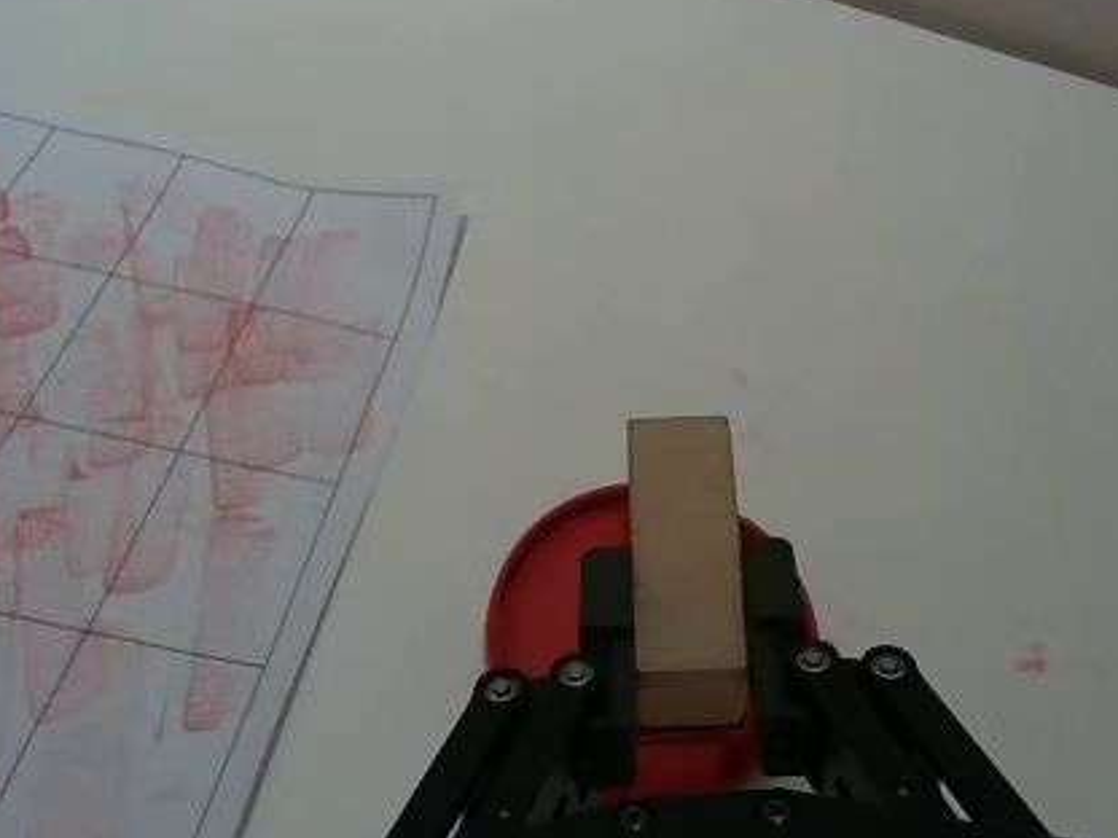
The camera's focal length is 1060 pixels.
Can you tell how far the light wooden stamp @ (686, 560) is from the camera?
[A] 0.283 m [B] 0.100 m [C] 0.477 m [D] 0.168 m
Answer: [D]
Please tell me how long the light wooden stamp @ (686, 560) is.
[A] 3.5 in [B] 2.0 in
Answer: [B]
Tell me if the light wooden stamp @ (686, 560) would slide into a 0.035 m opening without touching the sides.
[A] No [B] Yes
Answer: [B]
